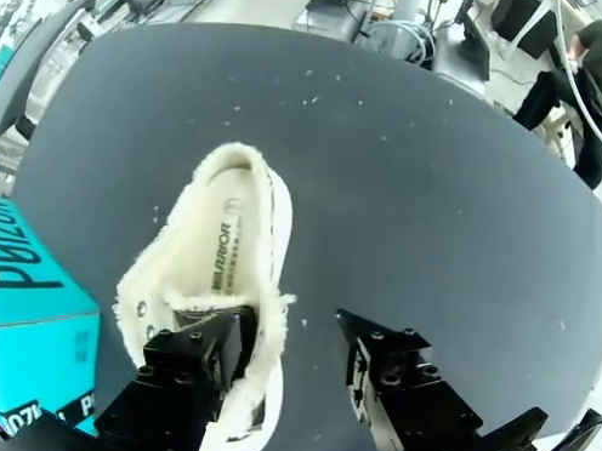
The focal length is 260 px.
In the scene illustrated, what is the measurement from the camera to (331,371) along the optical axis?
0.190 m

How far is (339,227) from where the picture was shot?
20.7 centimetres

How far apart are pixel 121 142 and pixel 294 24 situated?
0.878m

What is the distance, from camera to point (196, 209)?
16.6 centimetres

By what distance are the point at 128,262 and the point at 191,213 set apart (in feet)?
0.407

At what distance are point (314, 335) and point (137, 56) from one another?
437mm

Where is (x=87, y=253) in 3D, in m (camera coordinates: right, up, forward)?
(-0.247, -0.034, 0.222)

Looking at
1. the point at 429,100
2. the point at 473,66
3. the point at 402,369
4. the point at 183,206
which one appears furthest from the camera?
the point at 473,66

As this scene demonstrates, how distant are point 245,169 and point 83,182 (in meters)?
0.243

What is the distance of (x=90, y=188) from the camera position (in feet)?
0.770

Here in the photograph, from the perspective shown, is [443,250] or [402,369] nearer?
[402,369]

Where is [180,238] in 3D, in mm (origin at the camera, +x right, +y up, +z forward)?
(-77, -8, 152)

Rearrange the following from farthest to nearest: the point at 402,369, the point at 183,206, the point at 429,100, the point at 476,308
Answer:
1. the point at 429,100
2. the point at 476,308
3. the point at 183,206
4. the point at 402,369

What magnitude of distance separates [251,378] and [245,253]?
0.312 ft

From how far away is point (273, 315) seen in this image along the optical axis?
0.348ft

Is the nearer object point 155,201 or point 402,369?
point 402,369

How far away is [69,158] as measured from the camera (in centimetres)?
24.8

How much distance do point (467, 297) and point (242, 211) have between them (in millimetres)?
209

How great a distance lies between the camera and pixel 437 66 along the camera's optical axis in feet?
2.317

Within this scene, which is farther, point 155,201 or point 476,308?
point 155,201

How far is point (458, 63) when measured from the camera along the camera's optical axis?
27.03 inches

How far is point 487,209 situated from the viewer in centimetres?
20.0

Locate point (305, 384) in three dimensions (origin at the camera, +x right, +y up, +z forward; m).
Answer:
(0.005, -0.137, 0.190)
